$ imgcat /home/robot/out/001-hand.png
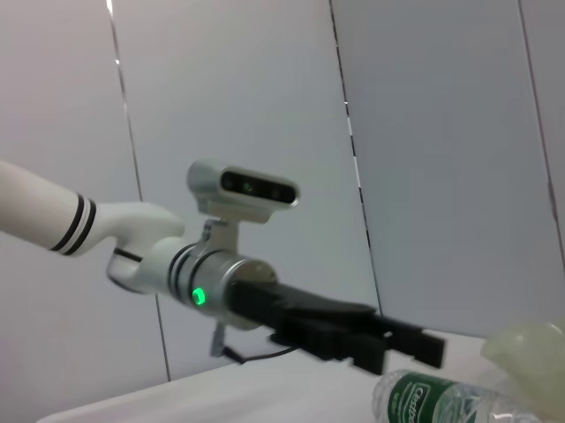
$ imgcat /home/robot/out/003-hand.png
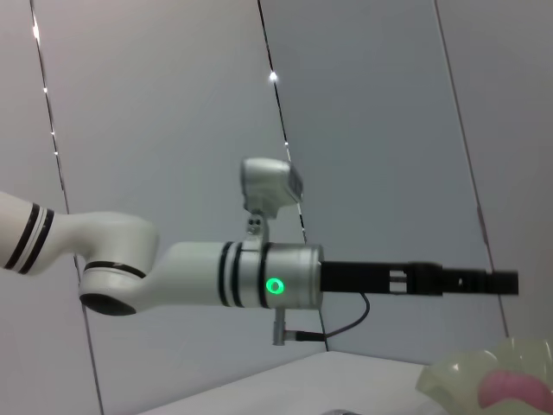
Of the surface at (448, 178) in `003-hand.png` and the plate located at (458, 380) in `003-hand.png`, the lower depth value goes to the plate located at (458, 380) in `003-hand.png`.
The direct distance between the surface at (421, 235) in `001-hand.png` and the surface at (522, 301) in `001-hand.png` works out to 8.1 inches.
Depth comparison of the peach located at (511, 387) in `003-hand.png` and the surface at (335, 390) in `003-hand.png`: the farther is the surface at (335, 390) in `003-hand.png`.
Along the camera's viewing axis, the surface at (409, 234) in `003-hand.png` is 29.9 inches out.
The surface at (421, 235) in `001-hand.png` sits 34.8 inches from the camera.
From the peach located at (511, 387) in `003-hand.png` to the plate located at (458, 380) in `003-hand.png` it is 3.1 inches.
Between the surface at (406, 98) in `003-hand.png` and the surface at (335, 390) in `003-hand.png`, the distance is 16.3 inches.
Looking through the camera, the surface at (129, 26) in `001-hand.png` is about 34.3 inches away.
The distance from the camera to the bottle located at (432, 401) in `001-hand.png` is 16.8 inches.
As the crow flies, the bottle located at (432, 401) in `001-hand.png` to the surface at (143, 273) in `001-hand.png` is 11.2 inches.
